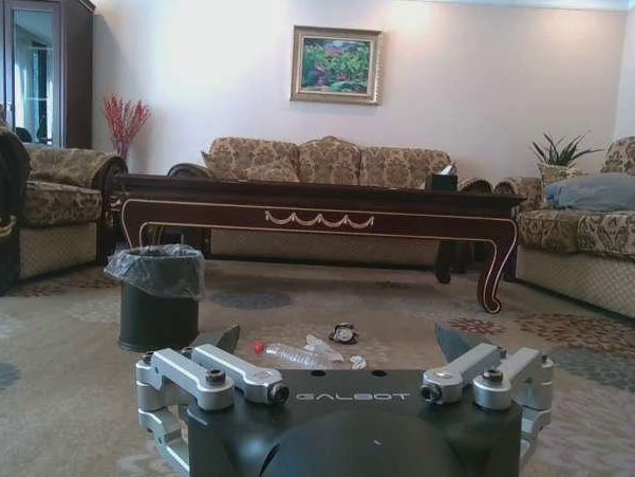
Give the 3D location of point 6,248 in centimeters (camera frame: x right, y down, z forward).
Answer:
(-122.1, 3.7, 161.7)

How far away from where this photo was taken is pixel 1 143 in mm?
1519

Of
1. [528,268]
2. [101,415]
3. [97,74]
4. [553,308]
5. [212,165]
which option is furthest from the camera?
[97,74]

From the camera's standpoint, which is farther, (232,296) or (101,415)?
(232,296)

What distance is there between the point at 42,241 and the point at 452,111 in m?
3.287

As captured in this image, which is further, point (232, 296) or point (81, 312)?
point (232, 296)

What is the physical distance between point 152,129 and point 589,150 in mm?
3831

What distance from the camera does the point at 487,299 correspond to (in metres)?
1.762

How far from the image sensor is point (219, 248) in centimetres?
288.9

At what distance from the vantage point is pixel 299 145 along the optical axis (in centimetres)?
375.5

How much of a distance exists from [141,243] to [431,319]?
1.226 metres

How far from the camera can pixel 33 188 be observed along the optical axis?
1735mm

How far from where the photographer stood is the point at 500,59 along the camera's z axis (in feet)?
12.071

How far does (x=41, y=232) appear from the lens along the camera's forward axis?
1.839m

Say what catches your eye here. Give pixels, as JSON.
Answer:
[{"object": "clear bottle", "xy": [292, 355]}]

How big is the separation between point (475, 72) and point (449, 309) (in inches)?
108.35

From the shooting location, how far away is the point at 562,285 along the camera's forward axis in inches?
81.05

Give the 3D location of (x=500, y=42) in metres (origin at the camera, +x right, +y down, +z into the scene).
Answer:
(1.634, -1.750, 3.672)
